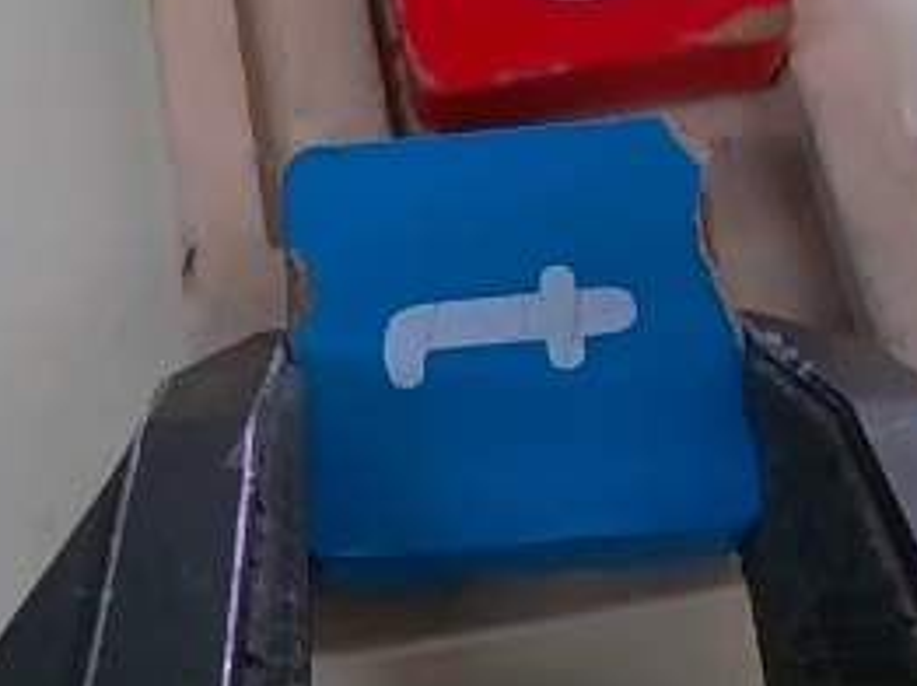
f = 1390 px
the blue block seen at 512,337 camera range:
95 mm
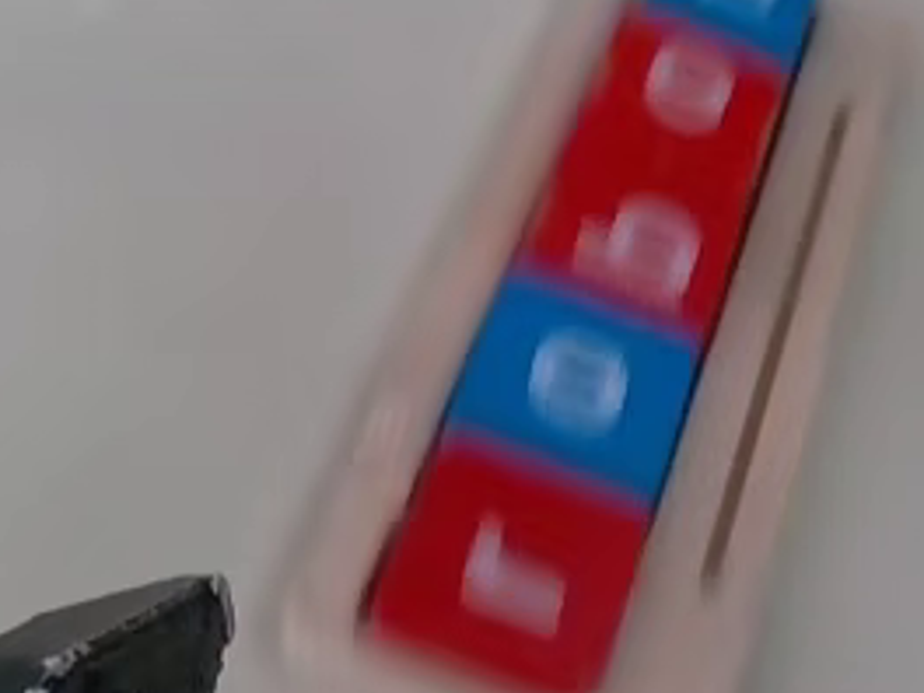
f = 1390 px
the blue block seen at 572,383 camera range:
188 mm
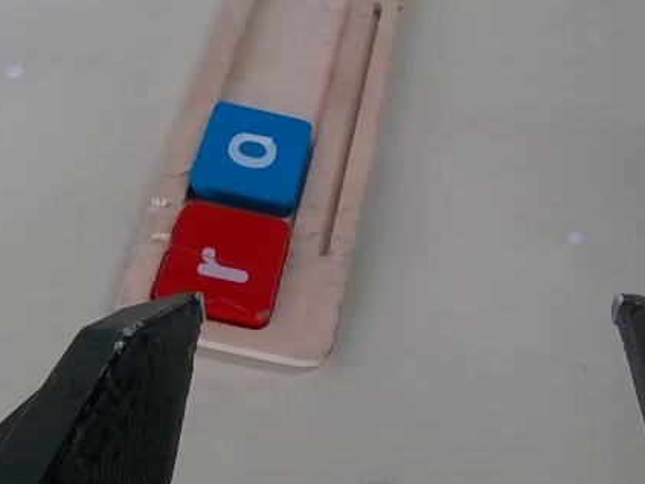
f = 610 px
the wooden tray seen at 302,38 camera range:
202 mm
